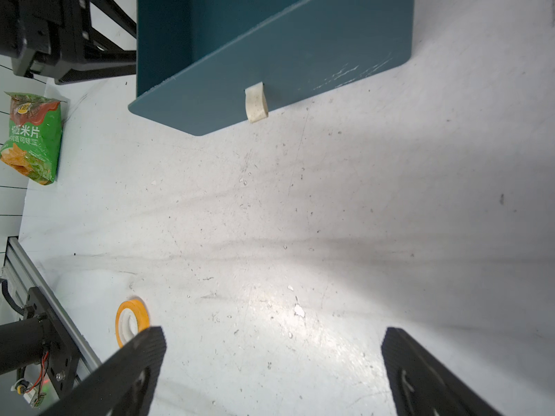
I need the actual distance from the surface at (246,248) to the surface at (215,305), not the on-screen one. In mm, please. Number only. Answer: 58
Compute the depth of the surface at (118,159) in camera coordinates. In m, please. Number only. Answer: 0.304
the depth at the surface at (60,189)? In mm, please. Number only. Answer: 394
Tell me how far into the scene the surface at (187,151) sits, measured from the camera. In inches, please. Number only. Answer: 9.4
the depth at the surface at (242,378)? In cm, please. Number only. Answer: 18.5
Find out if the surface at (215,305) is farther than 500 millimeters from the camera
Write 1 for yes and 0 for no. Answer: 0
